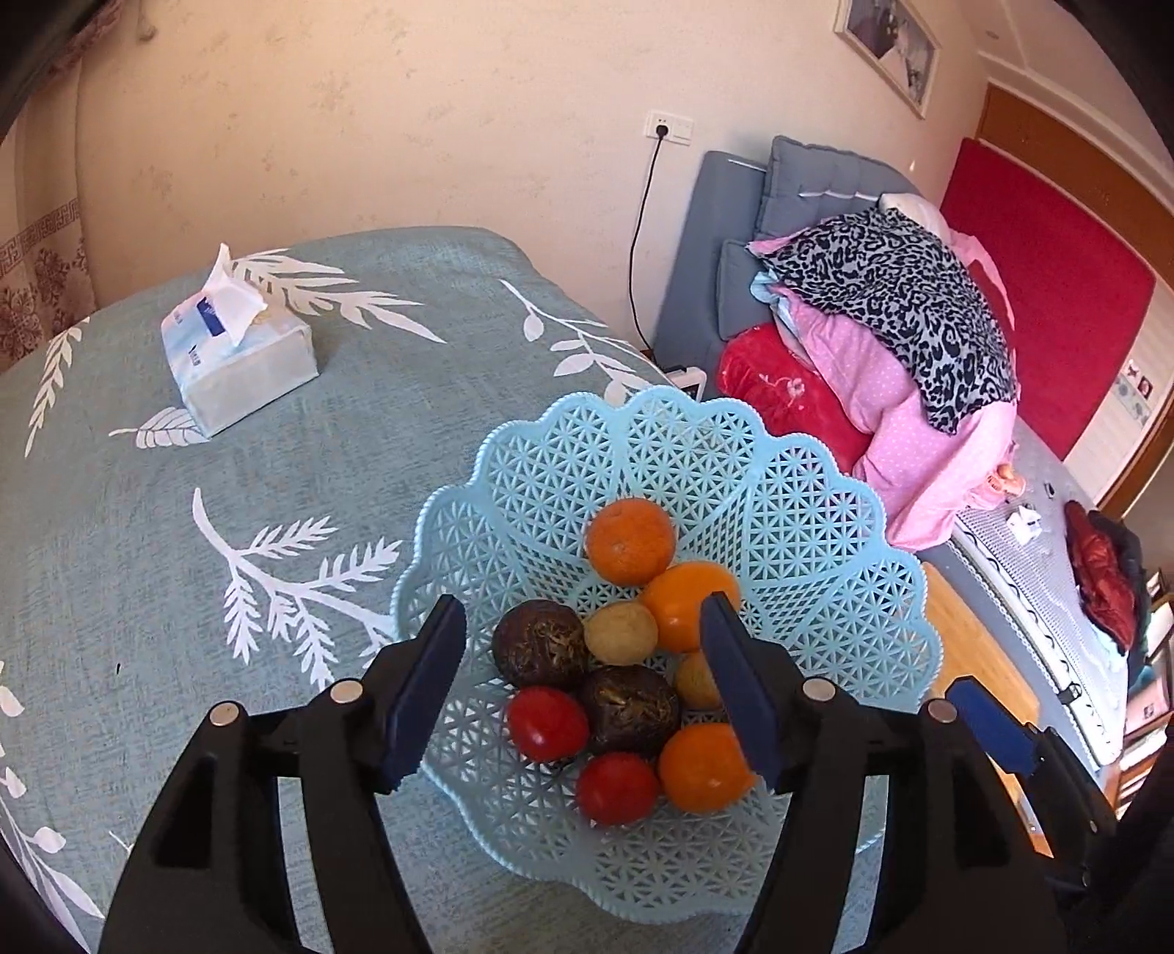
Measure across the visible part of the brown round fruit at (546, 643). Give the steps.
Real span ≈ 3.5 cm
Edges: (491, 642), (585, 645)
Apparent span = √((585 - 491)² + (645 - 642)²) = 94 px
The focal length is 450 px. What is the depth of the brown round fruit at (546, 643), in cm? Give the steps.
Depth = focal length × real span / apparent span = 450 × 3.5 / 94 = 16.8 cm
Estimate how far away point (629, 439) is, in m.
0.21
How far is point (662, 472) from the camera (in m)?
0.22
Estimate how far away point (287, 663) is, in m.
0.15
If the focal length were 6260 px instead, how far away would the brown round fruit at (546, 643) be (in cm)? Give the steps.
Depth = focal length × real span / apparent span = 6260 × 3.5 / 94 = 233.1 cm
